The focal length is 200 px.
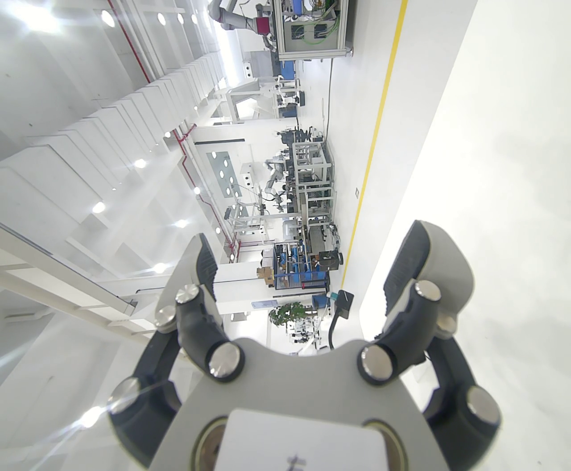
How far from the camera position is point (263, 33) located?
2.52 metres

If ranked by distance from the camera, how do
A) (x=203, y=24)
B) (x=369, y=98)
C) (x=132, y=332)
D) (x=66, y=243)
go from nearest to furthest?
(x=369, y=98) → (x=66, y=243) → (x=132, y=332) → (x=203, y=24)

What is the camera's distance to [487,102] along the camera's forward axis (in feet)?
0.74

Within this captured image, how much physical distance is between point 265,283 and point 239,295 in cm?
74.5

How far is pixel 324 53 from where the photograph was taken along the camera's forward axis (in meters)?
2.46

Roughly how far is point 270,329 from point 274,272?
8.195 ft

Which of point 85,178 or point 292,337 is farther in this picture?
point 292,337

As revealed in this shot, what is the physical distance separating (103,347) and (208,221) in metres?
3.73

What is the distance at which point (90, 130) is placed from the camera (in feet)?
10.14

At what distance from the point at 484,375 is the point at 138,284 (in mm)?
6217

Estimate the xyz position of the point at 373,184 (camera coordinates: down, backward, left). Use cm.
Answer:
(-40.2, -221.3, -79.0)

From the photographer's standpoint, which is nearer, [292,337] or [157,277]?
[157,277]

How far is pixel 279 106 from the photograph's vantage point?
585.7cm

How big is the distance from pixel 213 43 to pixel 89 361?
8308 mm

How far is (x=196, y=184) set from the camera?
6209mm

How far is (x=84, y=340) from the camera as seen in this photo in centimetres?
386.1

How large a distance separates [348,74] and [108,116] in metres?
3.88

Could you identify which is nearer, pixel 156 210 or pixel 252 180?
pixel 156 210

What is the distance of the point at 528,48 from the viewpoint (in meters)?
0.18

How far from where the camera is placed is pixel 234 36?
5726mm

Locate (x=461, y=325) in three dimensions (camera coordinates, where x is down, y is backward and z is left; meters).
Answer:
(0.153, -0.290, -0.231)

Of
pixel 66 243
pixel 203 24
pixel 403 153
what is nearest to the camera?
pixel 403 153

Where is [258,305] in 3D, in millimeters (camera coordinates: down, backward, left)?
(2349, -5462, 1217)
